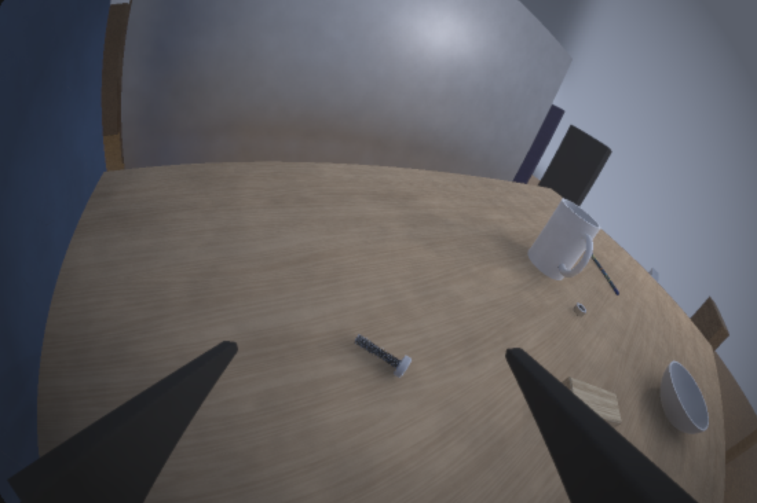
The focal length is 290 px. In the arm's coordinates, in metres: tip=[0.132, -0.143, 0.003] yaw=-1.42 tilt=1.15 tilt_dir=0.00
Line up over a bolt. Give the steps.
Bolt: pixel (386, 356)
Spot straight below the gripper: (333, 418)
Error right in the picture ≈ 0.027 m
Error up in the picture ≈ 0.043 m
Picture right, in the arm's axes = (cos(yaw), sin(yaw)) = (cos(-1.42), sin(-1.42)) = (0.150, -0.989)
Picture up, in the arm's axes = (-sin(yaw), cos(yaw)) = (0.989, 0.150)
Move = error right × picture right + error up × picture up = 0.027 × (0.150, -0.989) + 0.043 × (0.989, 0.150) = (0.047, -0.020) m
New position = tip + move = (0.132, -0.143) + (0.047, -0.020) = (0.179, -0.163) m
Distance to move = √(0.047² + (-0.020)²) = 0.051 m
Already lined up (within 0.02 m)? 0.051 ≥ 0.02, so no
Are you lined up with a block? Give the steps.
Block: pixel (596, 400)
Spot straight below the gripper: (333, 418)
Error right in the picture ≈ 0.206 m
Error up in the picture ≈ 0.010 m
Picture right, in the arm's axes = (cos(yaw), sin(yaw)) = (cos(-1.42), sin(-1.42)) = (0.150, -0.989)
Picture up, in the arm's axes = (-sin(yaw), cos(yaw)) = (0.989, 0.150)
Move = error right × picture right + error up × picture up = 0.206 × (0.150, -0.989) + 0.010 × (0.989, 0.150) = (0.041, -0.202) m
New position = tip + move = (0.132, -0.143) + (0.041, -0.202) = (0.173, -0.345) m
Distance to move = √(0.041² + (-0.202)²) = 0.206 m
Lined up (within 0.02 m)? 0.206 ≥ 0.02, so no
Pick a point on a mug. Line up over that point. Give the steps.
Mug: pixel (564, 242)
Spot straight below the gripper: (333, 418)
Error right in the picture ≈ 0.252 m
Error up in the picture ≈ 0.216 m
Picture right, in the arm's axes = (cos(yaw), sin(yaw)) = (cos(-1.42), sin(-1.42)) = (0.150, -0.989)
Picture up, in the arm's axes = (-sin(yaw), cos(yaw)) = (0.989, 0.150)
Move = error right × picture right + error up × picture up = 0.252 × (0.150, -0.989) + 0.216 × (0.989, 0.150) = (0.251, -0.217) m
New position = tip + move = (0.132, -0.143) + (0.251, -0.217) = (0.383, -0.360) m
Distance to move = √(0.251² + (-0.217)²) = 0.332 m
Already lined up (within 0.02 m)? 0.332 ≥ 0.02, so no
